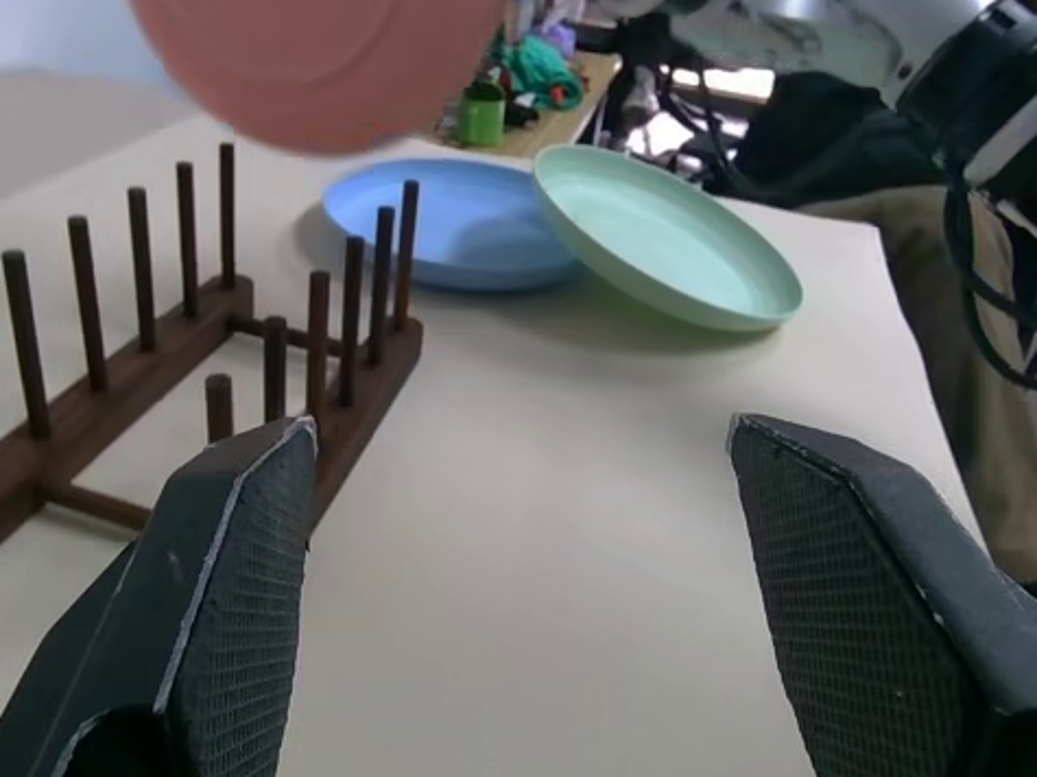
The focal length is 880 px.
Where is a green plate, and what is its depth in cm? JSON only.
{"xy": [653, 234], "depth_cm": 62.2}
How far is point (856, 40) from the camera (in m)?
0.370
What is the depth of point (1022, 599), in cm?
6.6
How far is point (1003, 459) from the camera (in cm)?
88.0
